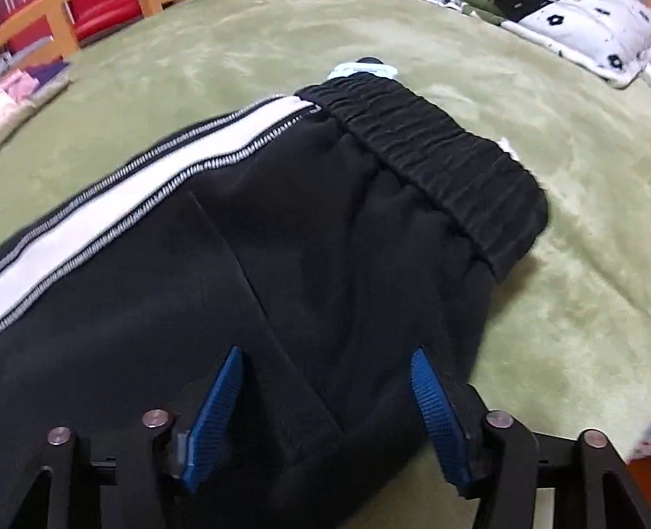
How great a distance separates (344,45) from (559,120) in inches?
10.62

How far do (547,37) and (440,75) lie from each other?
0.27 metres

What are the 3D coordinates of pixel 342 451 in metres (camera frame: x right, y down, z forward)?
(0.006, 0.067, 0.112)

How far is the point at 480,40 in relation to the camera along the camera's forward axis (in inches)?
14.70

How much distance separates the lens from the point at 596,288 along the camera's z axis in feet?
0.48

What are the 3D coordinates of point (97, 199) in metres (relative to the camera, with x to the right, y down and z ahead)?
(-0.142, -0.040, 0.180)

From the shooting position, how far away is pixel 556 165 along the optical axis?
202 millimetres

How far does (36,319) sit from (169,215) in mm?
109

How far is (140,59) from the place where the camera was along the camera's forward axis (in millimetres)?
489

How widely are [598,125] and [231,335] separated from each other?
0.35 metres

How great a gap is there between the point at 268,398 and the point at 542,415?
0.382ft

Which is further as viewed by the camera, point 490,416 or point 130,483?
point 490,416

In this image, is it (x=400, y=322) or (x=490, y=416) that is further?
(x=400, y=322)

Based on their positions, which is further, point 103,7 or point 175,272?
point 103,7

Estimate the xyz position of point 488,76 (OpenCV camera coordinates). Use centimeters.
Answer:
(16.9, -19.6, 29.4)

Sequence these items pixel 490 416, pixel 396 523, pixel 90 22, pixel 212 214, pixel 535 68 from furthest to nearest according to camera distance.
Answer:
pixel 90 22, pixel 535 68, pixel 212 214, pixel 396 523, pixel 490 416

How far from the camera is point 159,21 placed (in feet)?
2.16

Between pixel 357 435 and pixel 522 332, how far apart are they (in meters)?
0.09

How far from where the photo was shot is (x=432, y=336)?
5.20 inches

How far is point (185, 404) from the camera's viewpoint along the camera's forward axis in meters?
0.08

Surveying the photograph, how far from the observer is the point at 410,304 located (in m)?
0.14

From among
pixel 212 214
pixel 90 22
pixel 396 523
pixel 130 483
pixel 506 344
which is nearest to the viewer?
pixel 130 483

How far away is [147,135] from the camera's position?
0.971ft
